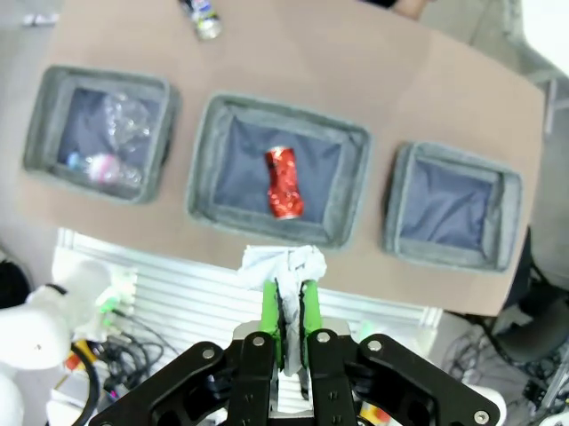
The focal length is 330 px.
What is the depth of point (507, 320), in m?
1.588
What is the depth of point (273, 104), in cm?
50.6
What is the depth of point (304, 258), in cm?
14.8
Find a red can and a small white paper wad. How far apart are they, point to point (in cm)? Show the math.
Red can: pixel (283, 182), depth ≈ 55.2 cm
Small white paper wad: pixel (284, 263), depth ≈ 14.7 cm
Gap across the image ≈ 8.5 cm
Depth gap = 55.2 - 14.7 = 40.5 cm
Total distance = sqrt(gap across the image^2 + depth gap^2) = sqrt(8.5^2 + 40.5^2) = 41.4 cm
